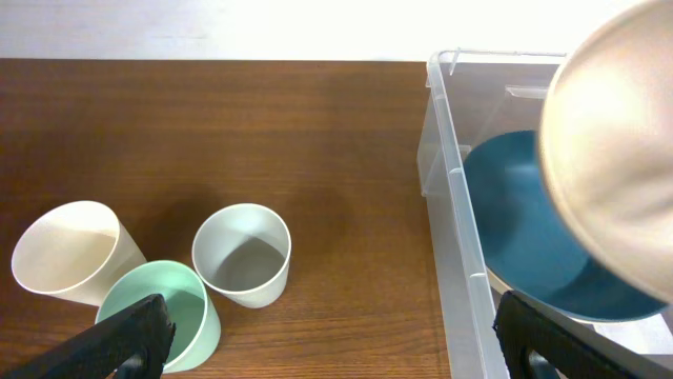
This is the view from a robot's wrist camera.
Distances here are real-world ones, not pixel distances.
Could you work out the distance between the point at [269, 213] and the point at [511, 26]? My estimate is 459 millimeters.
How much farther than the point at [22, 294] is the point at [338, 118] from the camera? Around 146 millimeters deeper.
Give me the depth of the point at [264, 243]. Maybe 336 millimeters.
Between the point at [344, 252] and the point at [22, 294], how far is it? Roughly 314 millimeters in a straight line.
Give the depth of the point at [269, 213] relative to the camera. Looks like 288 millimeters.
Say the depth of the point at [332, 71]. 527 millimeters, roughly.
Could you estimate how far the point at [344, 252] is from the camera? About 363 millimeters from the camera.
